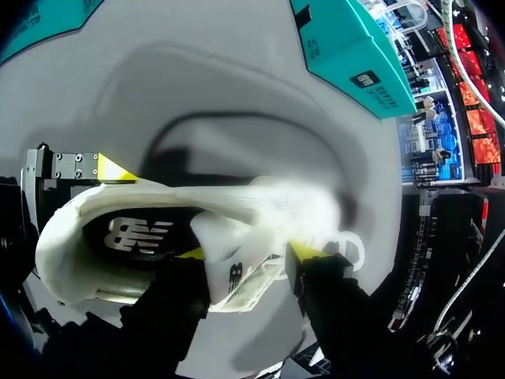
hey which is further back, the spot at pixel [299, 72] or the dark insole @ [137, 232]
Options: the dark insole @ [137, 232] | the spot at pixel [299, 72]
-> the spot at pixel [299, 72]
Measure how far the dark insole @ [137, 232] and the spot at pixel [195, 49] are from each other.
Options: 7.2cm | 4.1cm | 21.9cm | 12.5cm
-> 21.9cm
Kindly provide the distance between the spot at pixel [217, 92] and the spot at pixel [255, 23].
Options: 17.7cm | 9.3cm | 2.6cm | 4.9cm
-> 17.7cm
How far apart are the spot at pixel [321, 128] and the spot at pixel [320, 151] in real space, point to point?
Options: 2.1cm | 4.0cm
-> 4.0cm
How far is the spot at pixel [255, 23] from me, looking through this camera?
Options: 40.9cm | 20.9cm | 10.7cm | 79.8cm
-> 20.9cm
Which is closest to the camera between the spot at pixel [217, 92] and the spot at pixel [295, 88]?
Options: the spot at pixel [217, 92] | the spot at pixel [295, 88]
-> the spot at pixel [217, 92]
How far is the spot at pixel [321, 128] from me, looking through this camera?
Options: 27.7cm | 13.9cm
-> 27.7cm
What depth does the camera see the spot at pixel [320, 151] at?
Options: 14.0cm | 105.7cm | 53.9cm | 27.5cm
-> 27.5cm
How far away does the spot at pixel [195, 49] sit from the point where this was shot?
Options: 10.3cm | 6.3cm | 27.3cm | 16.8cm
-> 16.8cm
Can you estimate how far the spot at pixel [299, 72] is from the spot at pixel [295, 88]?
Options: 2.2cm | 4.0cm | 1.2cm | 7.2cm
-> 4.0cm
